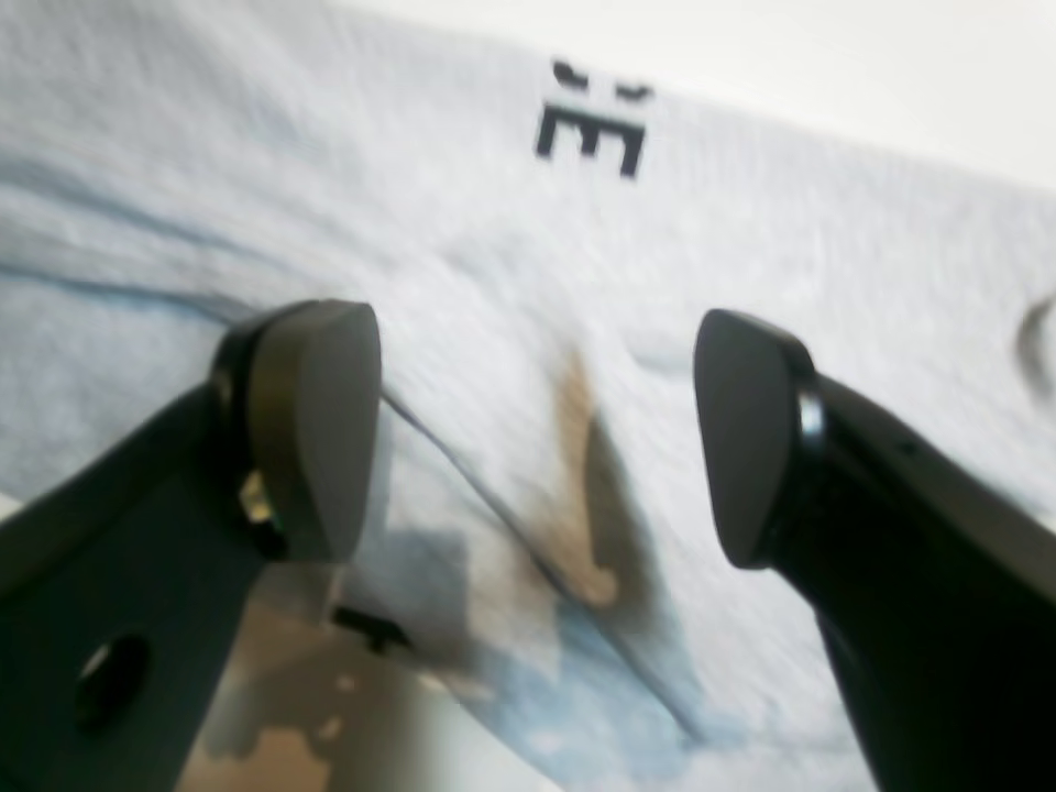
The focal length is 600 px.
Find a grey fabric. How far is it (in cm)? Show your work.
Location: (131, 168)
Opposite edges: (379, 607), (525, 52)
Span in the image = sqrt((525 - 379)**2 + (607 - 52)**2) = 574 px
Actual span ~ 20.6 cm
Distance from the camera = focal length * actual span / span in the image = 600 * 20.6 / 574 = 21.5 cm
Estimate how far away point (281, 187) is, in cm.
21.6
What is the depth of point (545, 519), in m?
0.207
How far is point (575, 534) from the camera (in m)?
0.205
